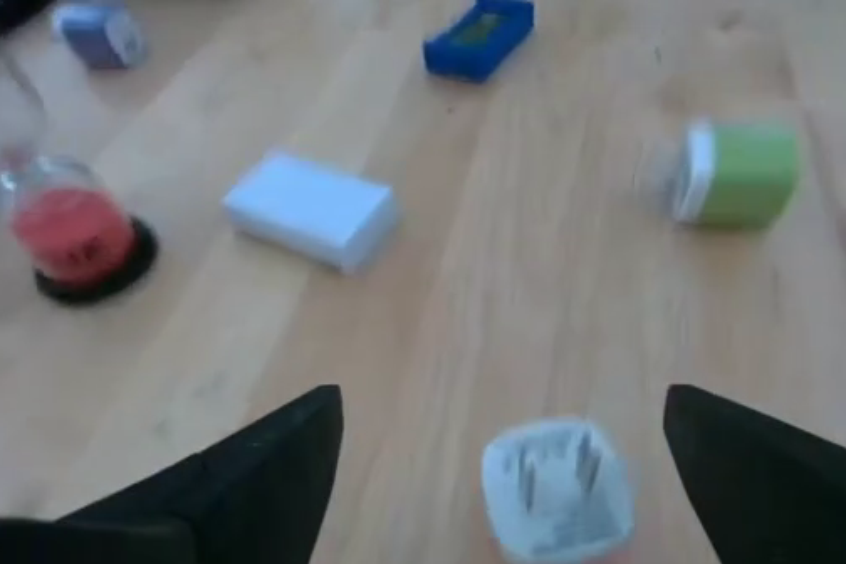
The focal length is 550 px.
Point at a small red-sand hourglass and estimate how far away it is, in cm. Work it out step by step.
Location: (89, 245)
Edge pixels: (47, 157), (110, 294)
Size in the image = sqrt((110 - 47)^2 + (294 - 157)^2) = 151 px
Actual size: about 5.1 cm
Depth = focal length * actual size / size in the image = 550 * 5.1 / 151 = 18.6 cm
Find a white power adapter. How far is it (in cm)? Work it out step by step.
Location: (556, 485)
Edge pixels: (491, 522), (628, 488)
Size in the image = sqrt((628 - 491)^2 + (522 - 488)^2) = 141 px
Actual size: about 2.8 cm
Depth = focal length * actual size / size in the image = 550 * 2.8 / 141 = 10.9 cm
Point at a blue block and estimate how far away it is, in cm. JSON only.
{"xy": [467, 51], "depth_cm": 26.7}
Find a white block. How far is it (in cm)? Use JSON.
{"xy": [299, 203], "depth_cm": 20.4}
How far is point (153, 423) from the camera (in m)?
0.170
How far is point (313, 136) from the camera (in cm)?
25.9
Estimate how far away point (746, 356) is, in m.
0.165
